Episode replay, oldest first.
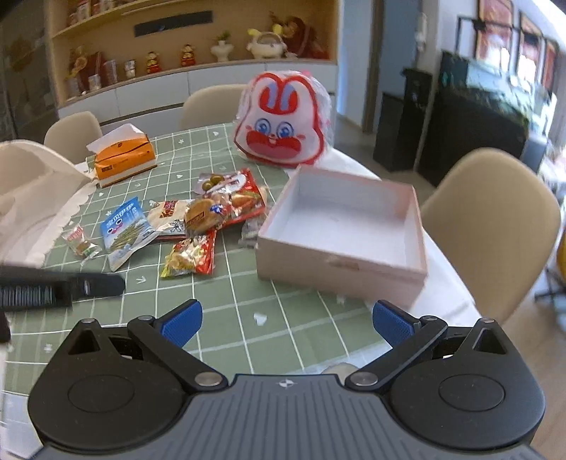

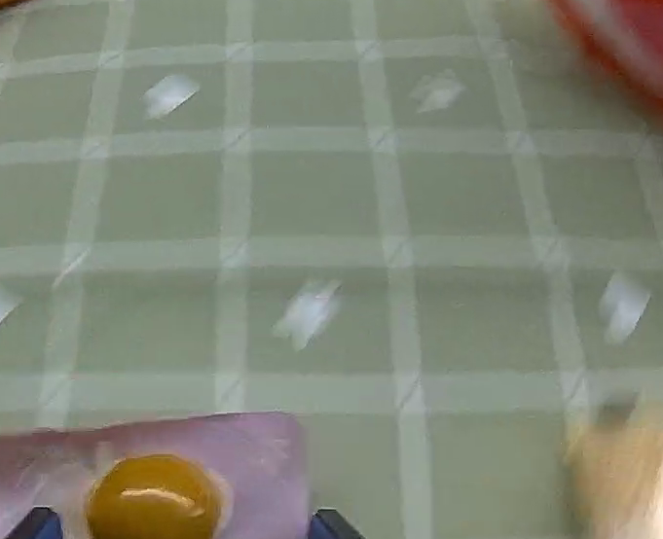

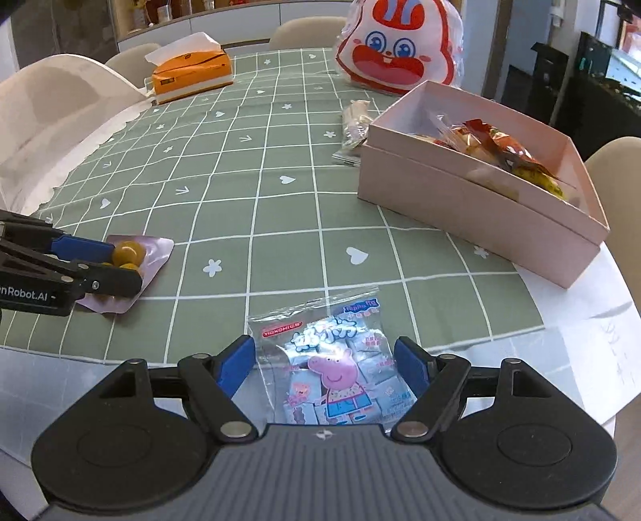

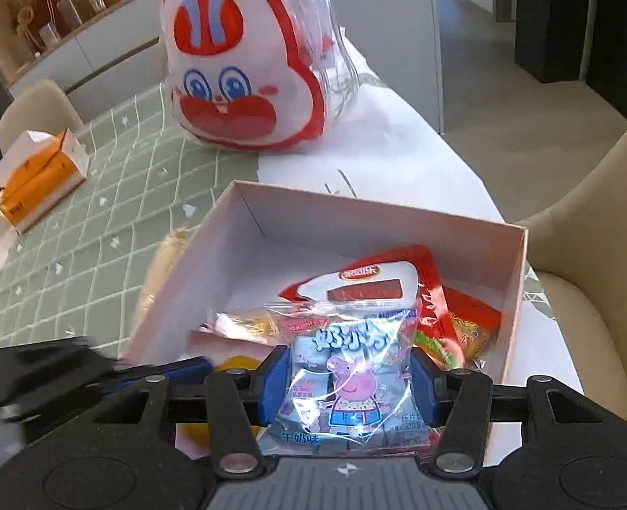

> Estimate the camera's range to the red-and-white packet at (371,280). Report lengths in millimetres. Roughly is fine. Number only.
206
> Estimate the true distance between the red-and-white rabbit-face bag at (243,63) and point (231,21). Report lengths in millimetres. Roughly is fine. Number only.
42
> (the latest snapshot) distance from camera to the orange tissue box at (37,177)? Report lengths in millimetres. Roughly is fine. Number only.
437
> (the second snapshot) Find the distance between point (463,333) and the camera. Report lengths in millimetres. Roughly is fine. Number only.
208
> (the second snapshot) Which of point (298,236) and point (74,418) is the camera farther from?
point (298,236)
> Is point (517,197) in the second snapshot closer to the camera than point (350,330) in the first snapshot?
yes
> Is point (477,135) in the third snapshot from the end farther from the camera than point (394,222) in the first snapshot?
no
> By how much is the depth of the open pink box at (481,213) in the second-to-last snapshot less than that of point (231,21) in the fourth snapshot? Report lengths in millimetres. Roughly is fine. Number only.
76
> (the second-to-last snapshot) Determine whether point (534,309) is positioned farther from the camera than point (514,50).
no
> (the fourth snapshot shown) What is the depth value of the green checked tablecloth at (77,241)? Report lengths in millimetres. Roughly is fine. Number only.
391
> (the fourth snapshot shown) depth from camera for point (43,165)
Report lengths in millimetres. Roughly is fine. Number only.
439
